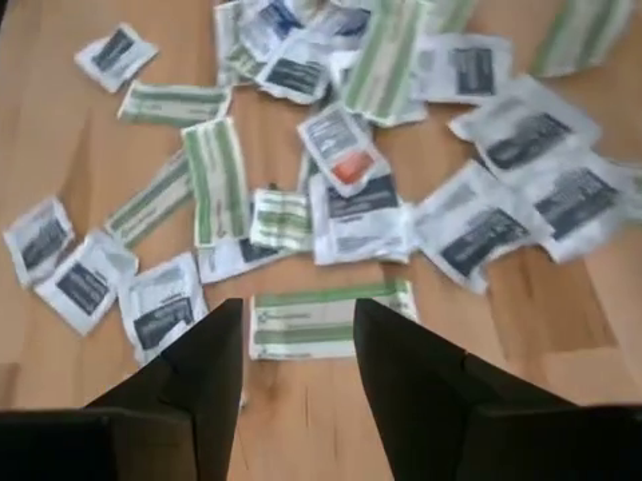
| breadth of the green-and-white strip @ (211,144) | 34 millimeters. |
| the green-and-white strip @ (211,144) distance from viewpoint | 276 millimeters. |
